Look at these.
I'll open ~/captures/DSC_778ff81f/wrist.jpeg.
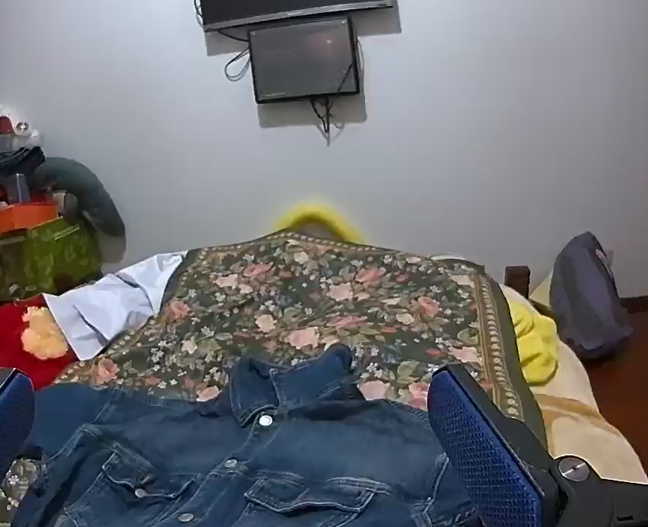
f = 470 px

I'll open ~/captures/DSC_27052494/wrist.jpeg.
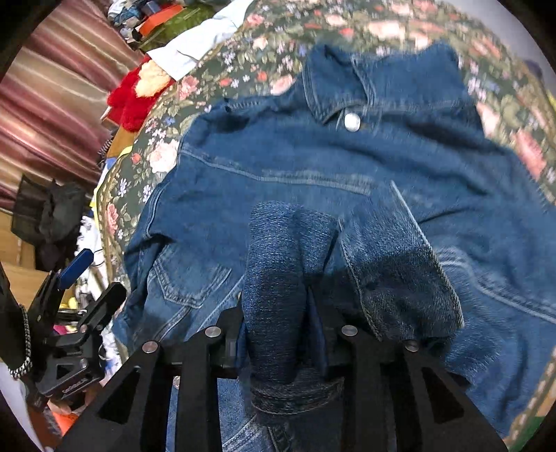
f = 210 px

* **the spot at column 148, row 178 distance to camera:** 26.5 cm
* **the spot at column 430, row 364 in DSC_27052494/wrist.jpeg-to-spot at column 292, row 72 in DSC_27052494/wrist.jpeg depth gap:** 19.3 cm
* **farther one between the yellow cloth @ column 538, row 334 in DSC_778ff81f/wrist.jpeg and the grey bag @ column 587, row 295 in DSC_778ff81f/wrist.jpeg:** the grey bag
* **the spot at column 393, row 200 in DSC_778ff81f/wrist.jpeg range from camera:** 181.1 cm
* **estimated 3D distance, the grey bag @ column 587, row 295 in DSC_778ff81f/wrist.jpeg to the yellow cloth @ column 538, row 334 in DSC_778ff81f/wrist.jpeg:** 103.2 cm
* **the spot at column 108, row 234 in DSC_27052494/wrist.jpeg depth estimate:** 29.4 cm
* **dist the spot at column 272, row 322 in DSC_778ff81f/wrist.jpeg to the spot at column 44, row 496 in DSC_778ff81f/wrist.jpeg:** 57.0 cm
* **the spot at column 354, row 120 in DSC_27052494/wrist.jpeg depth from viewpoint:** 18.5 cm
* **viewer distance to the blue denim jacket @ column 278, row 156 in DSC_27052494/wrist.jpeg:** 22.3 cm
